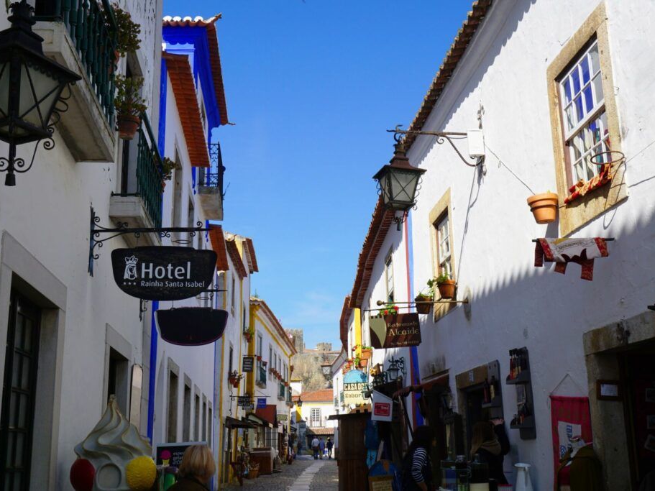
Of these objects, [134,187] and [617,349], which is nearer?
[617,349]

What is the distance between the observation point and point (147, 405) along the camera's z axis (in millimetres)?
9370

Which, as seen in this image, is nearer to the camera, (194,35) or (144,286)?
(144,286)

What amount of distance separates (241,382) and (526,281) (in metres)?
22.7

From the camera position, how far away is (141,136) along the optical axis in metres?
7.92

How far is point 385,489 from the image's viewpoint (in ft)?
30.3

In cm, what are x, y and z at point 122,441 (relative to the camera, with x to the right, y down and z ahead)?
(-144, 138, 545)

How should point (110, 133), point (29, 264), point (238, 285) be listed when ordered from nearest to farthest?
point (29, 264) < point (110, 133) < point (238, 285)

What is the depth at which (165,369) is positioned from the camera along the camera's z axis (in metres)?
11.1

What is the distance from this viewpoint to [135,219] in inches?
289

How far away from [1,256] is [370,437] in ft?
31.8

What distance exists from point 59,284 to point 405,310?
30.1ft

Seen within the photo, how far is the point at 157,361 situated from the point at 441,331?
13.2 ft

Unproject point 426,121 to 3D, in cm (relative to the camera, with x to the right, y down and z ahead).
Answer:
(151, -190, 1191)

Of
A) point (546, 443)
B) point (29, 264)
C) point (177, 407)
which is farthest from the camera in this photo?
point (177, 407)

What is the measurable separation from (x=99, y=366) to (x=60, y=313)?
1.41 metres

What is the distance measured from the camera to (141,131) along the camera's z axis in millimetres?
7874

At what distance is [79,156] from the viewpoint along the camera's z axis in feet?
19.1

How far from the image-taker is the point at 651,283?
5.28m

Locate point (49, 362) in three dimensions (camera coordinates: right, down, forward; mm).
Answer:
(-1947, 822, 5444)

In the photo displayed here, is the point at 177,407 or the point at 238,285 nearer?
the point at 177,407

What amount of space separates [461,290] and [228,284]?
13.1 m

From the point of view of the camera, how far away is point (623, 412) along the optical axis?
20.0ft
